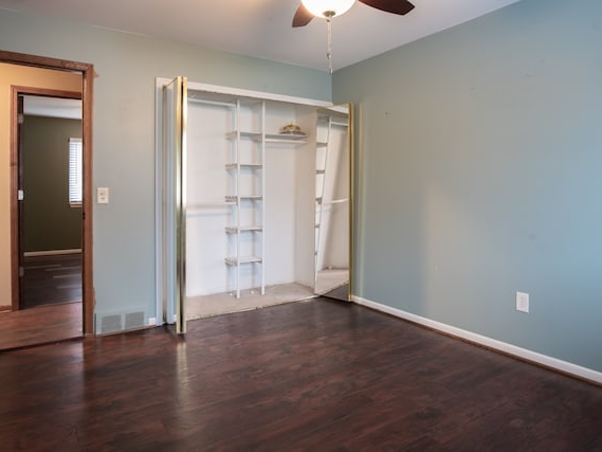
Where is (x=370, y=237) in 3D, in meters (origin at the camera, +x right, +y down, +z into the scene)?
(0.67, 0.11, 4.11)

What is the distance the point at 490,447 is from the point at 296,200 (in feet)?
11.2

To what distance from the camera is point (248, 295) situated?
14.6 feet

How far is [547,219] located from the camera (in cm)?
275

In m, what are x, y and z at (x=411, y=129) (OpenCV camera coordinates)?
(0.94, -0.82, 3.67)

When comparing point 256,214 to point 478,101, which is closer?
point 478,101

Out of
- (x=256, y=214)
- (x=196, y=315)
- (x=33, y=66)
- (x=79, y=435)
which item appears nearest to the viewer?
(x=79, y=435)

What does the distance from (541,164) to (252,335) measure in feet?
7.74

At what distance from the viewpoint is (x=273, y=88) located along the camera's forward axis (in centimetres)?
422

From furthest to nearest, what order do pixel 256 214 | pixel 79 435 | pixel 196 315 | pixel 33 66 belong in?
pixel 256 214 → pixel 196 315 → pixel 33 66 → pixel 79 435

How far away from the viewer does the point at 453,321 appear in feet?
11.1

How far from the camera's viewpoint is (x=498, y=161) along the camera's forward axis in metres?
3.01

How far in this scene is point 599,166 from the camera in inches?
98.6

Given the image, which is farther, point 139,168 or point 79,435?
point 139,168

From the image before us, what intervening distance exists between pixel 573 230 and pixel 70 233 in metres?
7.51

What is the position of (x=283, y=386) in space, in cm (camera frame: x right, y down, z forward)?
(-10, 92, 247)

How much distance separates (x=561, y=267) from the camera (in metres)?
2.70

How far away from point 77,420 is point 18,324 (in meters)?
1.96

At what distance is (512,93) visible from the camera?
2918 millimetres

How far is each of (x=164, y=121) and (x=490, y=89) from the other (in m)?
2.52

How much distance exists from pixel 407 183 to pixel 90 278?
2.68 meters

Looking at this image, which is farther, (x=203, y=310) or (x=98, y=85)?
(x=203, y=310)

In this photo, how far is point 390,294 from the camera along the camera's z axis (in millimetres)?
3915
